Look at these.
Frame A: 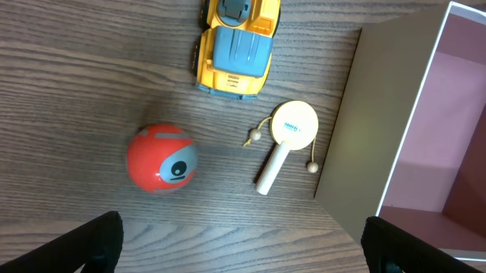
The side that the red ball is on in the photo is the left.
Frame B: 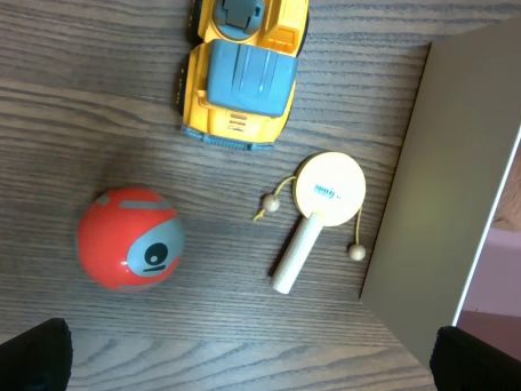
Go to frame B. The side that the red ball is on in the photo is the left.
